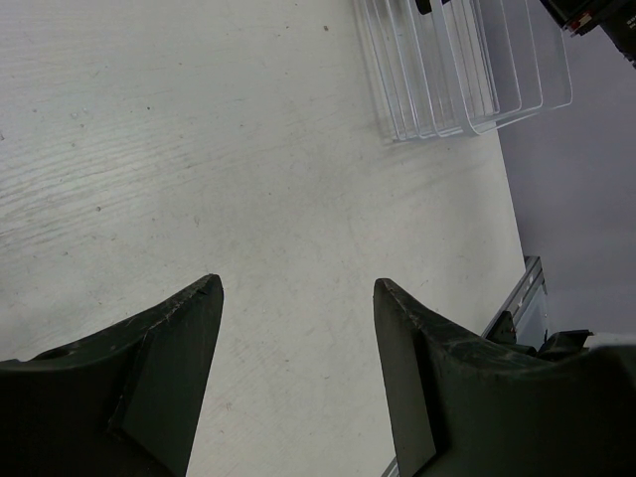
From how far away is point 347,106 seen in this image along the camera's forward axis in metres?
0.423

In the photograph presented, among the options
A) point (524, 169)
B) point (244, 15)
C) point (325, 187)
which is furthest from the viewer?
point (524, 169)

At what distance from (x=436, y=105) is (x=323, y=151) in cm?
24.9

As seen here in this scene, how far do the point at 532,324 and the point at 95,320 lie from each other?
802 mm

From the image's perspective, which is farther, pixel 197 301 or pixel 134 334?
pixel 197 301

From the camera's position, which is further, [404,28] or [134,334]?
[404,28]

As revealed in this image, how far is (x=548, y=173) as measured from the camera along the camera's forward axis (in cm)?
72.1

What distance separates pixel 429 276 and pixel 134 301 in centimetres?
38.2

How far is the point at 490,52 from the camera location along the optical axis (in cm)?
69.1

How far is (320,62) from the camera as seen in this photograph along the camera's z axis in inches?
15.65

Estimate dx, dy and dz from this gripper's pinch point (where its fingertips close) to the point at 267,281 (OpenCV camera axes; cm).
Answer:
(-3.2, 1.8, 19.5)

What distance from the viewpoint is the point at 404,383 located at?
0.324ft

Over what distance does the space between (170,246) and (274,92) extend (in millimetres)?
172

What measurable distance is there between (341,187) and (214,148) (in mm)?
150

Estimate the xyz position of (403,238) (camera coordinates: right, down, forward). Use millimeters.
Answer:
(117, -5, 488)

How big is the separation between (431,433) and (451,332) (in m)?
0.024

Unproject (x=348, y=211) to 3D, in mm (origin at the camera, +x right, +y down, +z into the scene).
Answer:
(40, -33, 420)

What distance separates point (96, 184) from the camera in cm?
25.3

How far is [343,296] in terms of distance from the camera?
409 millimetres

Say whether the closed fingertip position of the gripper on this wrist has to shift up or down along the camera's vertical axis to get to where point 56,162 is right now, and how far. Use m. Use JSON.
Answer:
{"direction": "up", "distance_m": 0.066}

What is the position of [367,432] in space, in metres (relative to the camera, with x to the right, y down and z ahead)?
(0.063, 0.210, 0.428)

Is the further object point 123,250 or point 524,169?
point 524,169

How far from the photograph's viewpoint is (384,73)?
46.9 centimetres

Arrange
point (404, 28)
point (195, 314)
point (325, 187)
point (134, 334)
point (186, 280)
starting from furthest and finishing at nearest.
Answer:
point (404, 28)
point (325, 187)
point (186, 280)
point (195, 314)
point (134, 334)

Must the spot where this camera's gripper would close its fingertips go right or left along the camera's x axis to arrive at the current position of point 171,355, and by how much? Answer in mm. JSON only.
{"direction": "left", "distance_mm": 30}

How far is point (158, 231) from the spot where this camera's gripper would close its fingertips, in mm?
169

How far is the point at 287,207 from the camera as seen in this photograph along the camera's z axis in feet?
1.188
